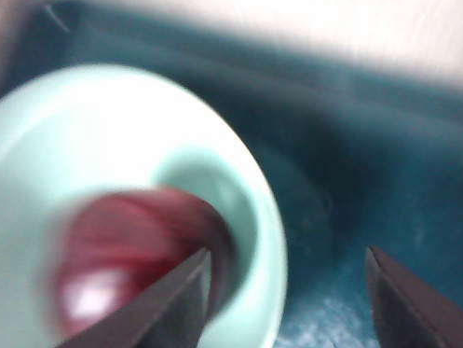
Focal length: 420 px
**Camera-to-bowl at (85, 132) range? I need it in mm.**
175 millimeters

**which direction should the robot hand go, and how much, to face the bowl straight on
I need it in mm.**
84 millimeters to the left; 20 millimeters up

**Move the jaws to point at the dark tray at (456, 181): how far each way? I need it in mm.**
67 millimeters to the right; 4 millimeters up

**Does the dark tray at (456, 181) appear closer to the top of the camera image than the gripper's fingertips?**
yes

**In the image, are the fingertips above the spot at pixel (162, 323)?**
yes

